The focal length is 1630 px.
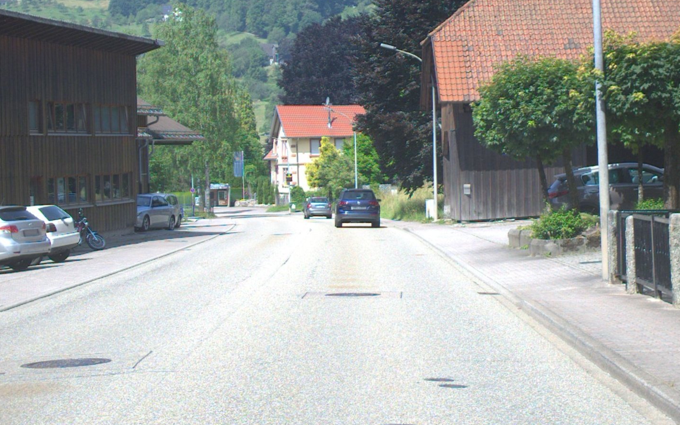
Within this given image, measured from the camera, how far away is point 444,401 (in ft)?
38.8

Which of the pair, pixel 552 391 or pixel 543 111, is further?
pixel 543 111

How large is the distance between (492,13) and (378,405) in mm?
52659

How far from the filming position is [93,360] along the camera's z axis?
15119 mm

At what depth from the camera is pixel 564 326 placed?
17.7 meters

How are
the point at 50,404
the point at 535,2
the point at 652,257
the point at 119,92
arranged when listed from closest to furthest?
1. the point at 50,404
2. the point at 652,257
3. the point at 119,92
4. the point at 535,2

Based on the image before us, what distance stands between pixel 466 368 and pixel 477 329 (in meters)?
3.79

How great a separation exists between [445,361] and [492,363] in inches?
16.8

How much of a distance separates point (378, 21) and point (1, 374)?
209 feet

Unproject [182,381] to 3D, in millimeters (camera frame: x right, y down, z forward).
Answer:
(-1250, 1337, 12967)

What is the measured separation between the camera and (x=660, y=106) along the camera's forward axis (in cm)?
2350

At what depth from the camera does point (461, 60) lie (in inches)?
2396

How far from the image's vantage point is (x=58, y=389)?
12762 mm

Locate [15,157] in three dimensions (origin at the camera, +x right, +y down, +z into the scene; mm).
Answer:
(-9639, -1621, 48465)

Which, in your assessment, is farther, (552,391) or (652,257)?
(652,257)

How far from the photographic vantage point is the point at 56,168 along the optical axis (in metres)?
51.6

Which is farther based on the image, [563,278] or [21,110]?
[21,110]

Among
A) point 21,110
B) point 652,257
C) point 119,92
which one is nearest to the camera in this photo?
point 652,257

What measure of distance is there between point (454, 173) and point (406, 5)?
864 cm

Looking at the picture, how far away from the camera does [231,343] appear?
16069 mm

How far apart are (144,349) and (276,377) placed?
2919 millimetres

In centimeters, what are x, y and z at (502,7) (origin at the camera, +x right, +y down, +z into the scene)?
(631, -791, 6360)

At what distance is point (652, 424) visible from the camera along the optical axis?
1082 cm
